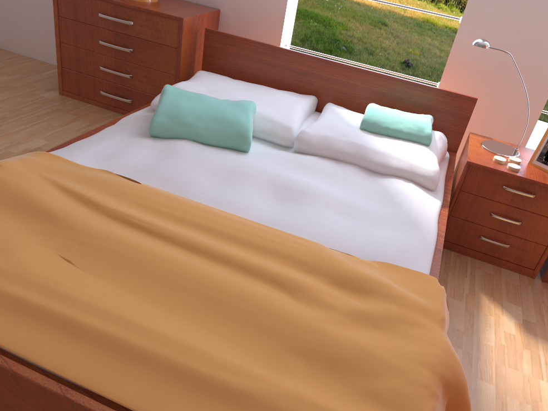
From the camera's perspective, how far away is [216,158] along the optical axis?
1.87 metres

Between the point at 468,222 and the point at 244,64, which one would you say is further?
the point at 244,64

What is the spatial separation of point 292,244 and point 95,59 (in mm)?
1956

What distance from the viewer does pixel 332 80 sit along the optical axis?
251 cm

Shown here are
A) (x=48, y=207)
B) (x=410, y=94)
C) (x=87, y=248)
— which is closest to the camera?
(x=87, y=248)

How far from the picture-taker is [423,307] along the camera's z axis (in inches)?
50.7

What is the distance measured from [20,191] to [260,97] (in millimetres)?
1227

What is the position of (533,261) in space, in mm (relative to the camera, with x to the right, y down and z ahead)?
(1095, 237, 2083)

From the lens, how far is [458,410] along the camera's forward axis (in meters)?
1.21

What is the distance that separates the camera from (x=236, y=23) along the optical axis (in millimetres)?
2817

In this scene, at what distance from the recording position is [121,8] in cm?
258

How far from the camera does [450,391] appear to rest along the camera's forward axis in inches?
45.6

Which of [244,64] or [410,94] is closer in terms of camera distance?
[410,94]

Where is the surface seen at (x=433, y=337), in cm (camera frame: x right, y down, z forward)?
(39, 32, 121)

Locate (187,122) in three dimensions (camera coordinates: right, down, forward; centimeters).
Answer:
(-34, -33, 195)

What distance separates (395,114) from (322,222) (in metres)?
0.84

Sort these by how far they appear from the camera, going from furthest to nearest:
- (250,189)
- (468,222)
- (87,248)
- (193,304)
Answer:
(468,222), (250,189), (87,248), (193,304)

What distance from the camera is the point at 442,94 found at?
235 centimetres

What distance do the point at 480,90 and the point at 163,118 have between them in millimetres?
1611

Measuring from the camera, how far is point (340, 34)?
463cm

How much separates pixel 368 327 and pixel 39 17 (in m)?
3.16

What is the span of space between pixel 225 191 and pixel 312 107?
38.1 inches

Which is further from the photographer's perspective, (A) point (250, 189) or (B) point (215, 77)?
(B) point (215, 77)
